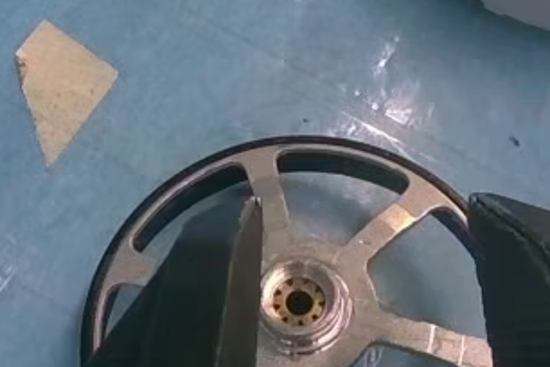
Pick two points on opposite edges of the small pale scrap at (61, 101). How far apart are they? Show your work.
Real size: about 2.1 cm
Edge pixels: (18, 68), (86, 120)
Size in pixels = sqrt((86 - 18)^2 + (120 - 68)^2) = 86 px
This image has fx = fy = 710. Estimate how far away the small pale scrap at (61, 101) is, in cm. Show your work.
Distance = focal length * real size / size in pixels = 710 * 2.1 / 86 = 17.3 cm
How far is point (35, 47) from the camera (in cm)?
17.4
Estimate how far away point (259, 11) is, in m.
0.188
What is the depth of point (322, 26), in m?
0.189
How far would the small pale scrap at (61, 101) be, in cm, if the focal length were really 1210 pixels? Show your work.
Distance = focal length * real size / size in pixels = 1210 * 2.1 / 86 = 29.5 cm
